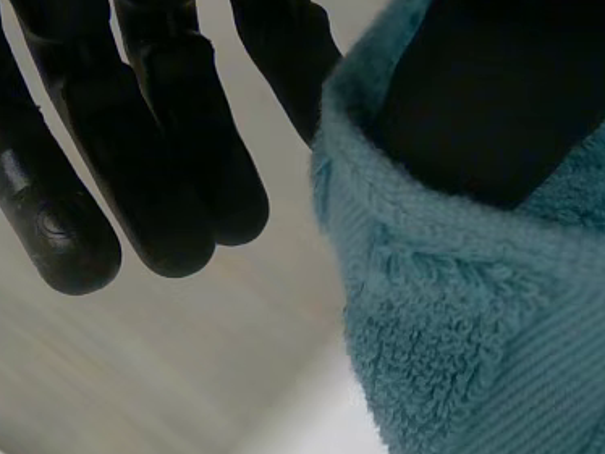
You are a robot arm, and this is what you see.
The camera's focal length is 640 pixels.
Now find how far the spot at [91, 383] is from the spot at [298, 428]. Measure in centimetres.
Looks like 19.5 centimetres.

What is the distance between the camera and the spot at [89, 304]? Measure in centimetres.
Its depth is about 55.6 centimetres.

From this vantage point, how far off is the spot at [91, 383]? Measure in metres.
I'd estimate 0.563 metres.

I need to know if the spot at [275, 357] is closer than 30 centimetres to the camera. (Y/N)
N

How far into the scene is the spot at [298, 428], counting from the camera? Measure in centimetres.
About 55.7 centimetres.

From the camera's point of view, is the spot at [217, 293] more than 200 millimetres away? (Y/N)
Y

